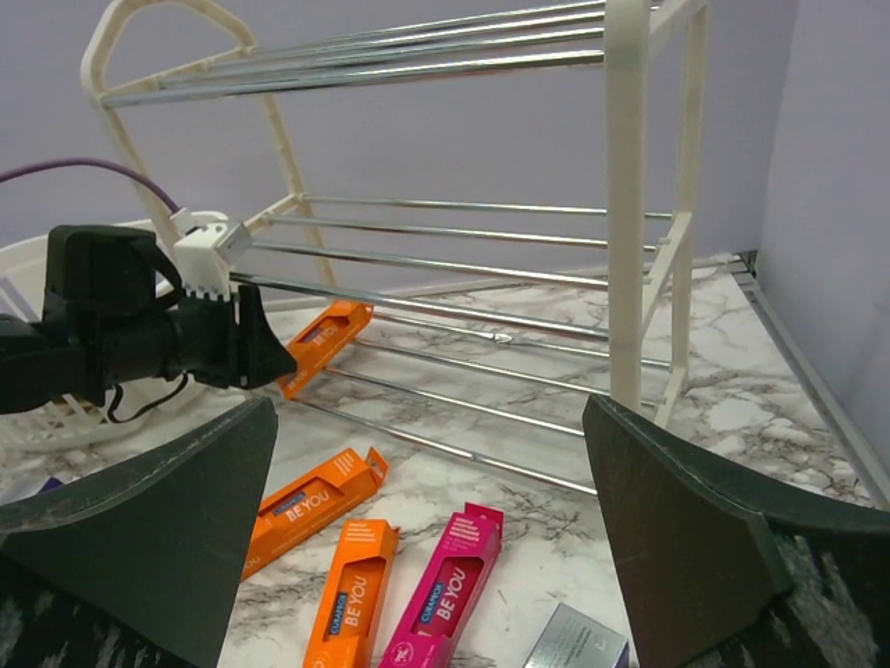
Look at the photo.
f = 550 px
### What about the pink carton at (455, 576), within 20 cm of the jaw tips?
no

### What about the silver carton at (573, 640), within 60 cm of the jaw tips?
yes

